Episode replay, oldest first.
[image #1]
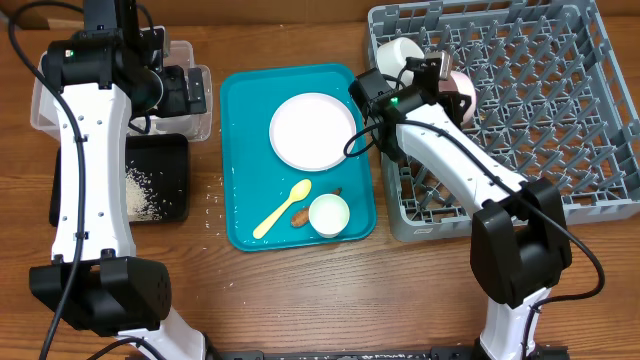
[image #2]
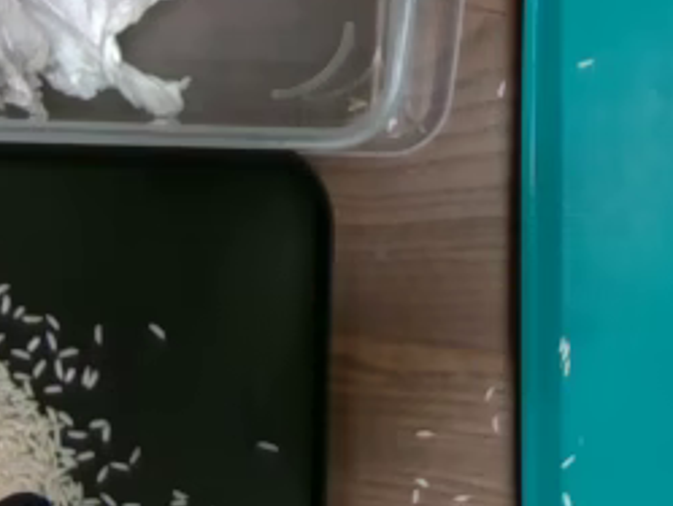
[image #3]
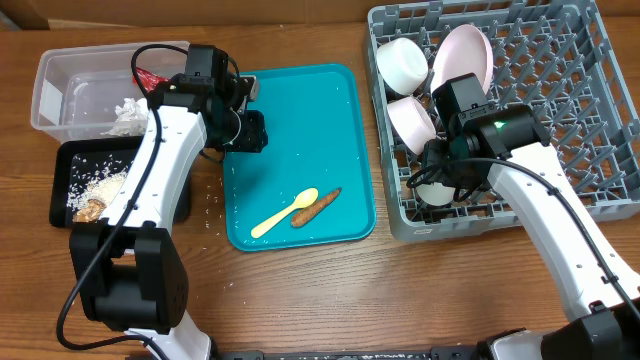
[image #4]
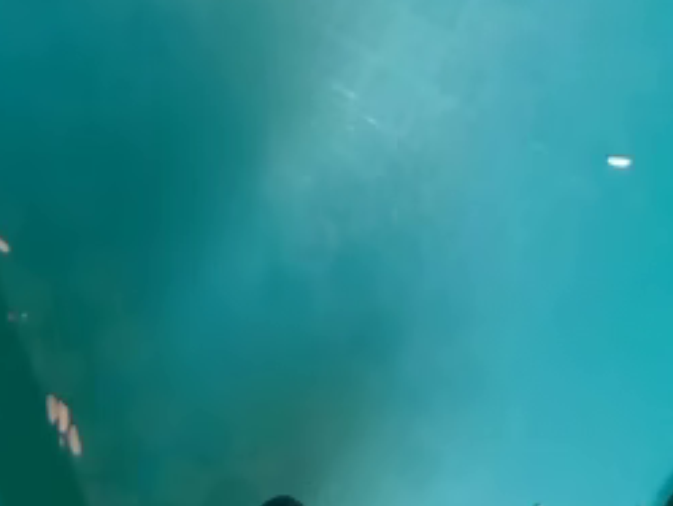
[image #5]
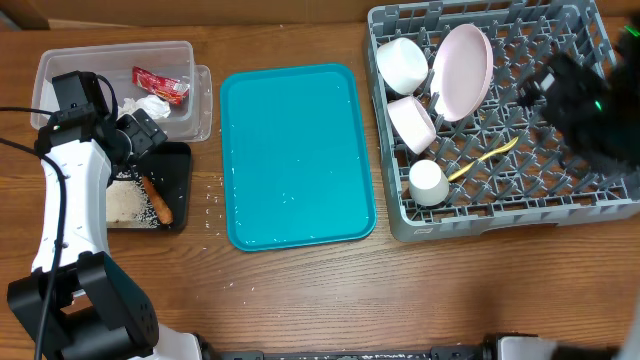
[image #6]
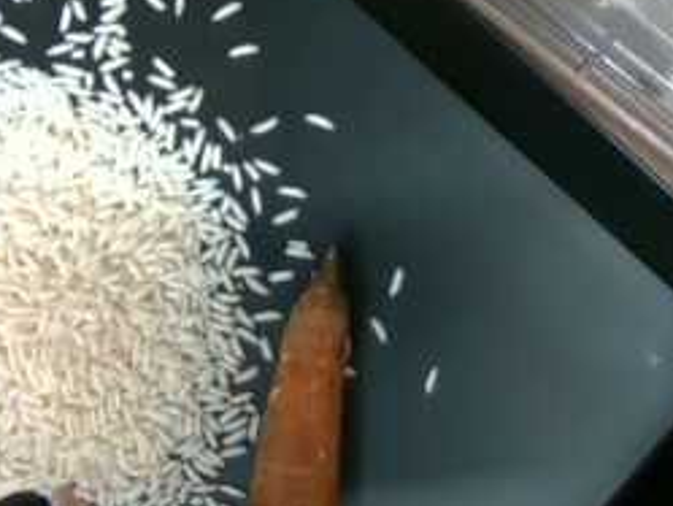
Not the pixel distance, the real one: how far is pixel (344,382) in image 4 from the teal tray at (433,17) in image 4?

3.5 inches.

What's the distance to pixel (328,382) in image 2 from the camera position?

13.1 inches.

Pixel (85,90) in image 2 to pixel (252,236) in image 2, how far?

2.9 inches.

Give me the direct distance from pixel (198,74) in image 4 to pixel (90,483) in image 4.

3.8 inches.

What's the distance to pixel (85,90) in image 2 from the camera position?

12.0 inches.

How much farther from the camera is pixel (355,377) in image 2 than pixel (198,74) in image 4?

5.3 inches.

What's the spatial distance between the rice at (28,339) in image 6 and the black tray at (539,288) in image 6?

4.9 inches.

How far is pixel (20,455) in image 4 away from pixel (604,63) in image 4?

6.3 inches.

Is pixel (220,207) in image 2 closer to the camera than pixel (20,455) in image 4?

No.

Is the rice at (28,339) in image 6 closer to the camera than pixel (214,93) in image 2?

Yes.

